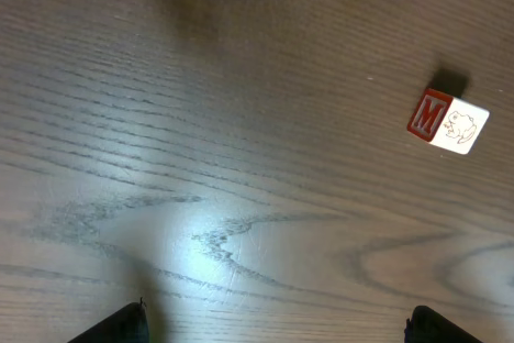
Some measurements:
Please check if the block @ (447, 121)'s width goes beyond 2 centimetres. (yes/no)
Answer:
Yes.
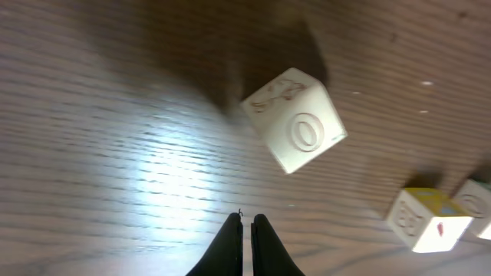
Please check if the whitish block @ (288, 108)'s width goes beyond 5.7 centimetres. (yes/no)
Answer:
No.
